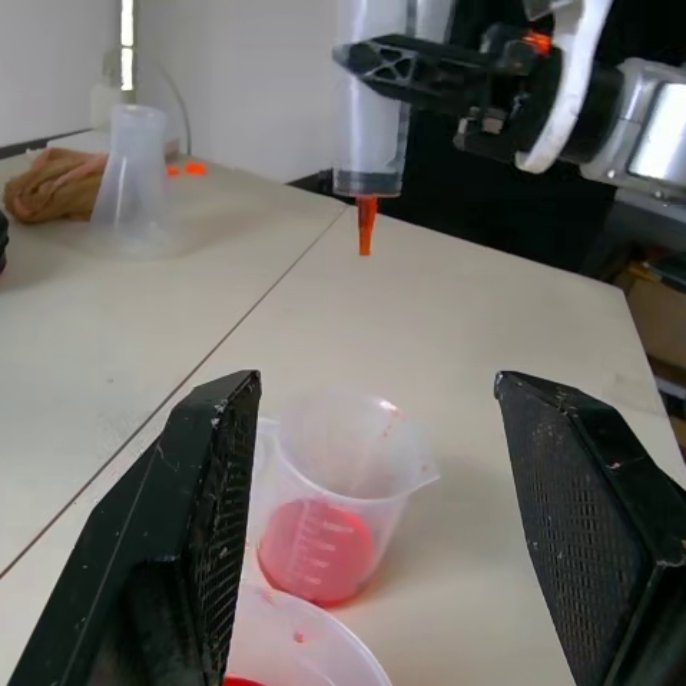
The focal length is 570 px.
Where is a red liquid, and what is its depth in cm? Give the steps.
Pixel: (318, 550)
Edges: (265, 531), (369, 573)
Size in the image = sqrt((369 - 265)^2 + (573 - 531)^2) = 112 px
True size: about 5.6 cm
Depth = focal length * true size / size in the image = 570 * 5.6 / 112 = 28.5 cm
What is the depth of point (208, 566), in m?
0.066
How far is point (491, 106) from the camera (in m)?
0.246
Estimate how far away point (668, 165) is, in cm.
25.1
